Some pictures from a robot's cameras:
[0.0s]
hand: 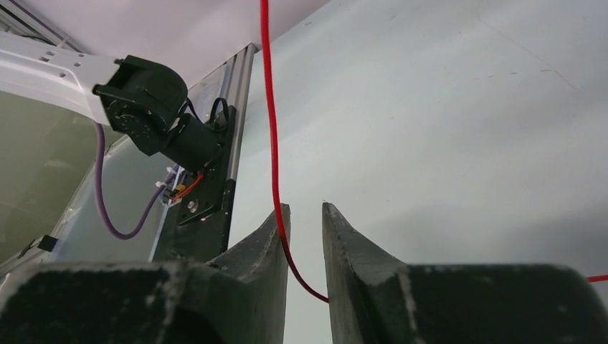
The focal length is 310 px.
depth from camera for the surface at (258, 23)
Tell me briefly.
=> Looks like 621 millimetres.
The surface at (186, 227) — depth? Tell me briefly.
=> Its depth is about 371 millimetres.
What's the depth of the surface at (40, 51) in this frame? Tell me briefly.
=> Its depth is about 326 millimetres.
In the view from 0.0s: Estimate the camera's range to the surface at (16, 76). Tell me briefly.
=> About 320 millimetres.
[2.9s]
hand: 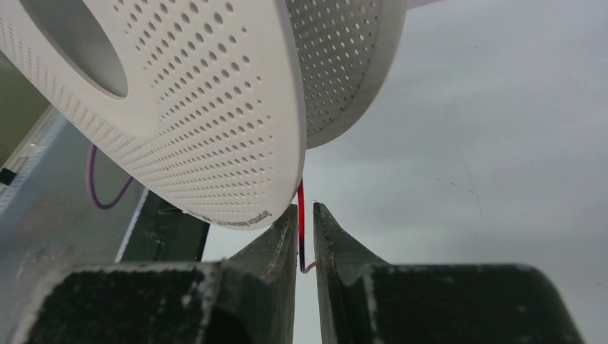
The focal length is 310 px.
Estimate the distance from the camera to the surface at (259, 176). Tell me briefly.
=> Its depth is about 101 millimetres.
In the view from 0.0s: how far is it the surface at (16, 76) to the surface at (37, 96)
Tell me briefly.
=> Approximately 25 millimetres.
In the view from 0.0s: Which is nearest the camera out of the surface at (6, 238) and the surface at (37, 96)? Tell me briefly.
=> The surface at (37, 96) is nearer the lens.
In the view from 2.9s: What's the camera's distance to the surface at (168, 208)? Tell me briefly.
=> It's 422 millimetres away.
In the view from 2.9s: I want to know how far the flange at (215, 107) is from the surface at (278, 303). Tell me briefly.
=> ~56 millimetres
